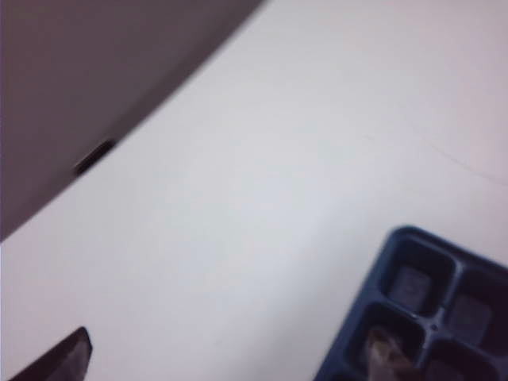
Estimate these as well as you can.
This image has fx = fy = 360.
1. Could you estimate how far the tray at x=444, y=302 is from the fingertips of the gripper? Roughly is fine. Reply in plain English.
12cm.
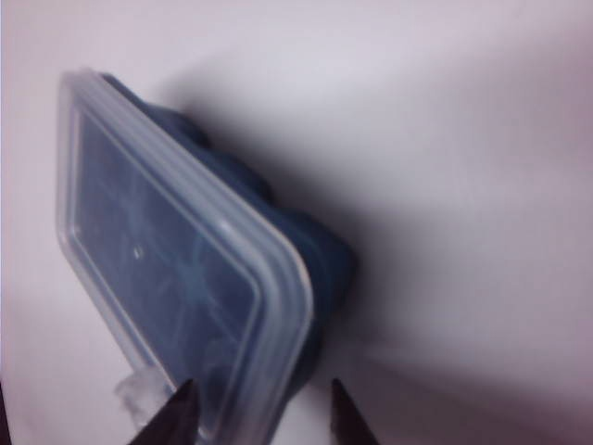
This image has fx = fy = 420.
2. Could you estimate how far the ice cube tray at x=315, y=250 is from the fingertips of the gripper? Roughly is fine. Reply in plain English.
3cm.
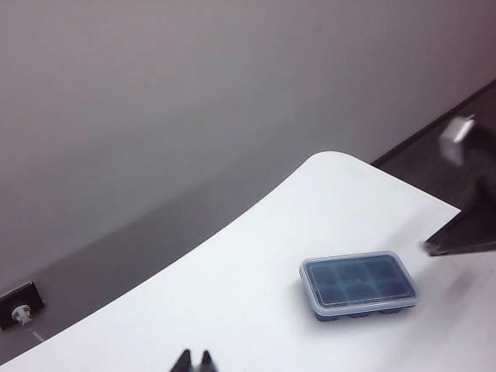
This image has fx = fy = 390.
3. Could you estimate how far the tray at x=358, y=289 is from the fingertips of the gripper? Roughly is fine. Reply in plain English.
35cm.
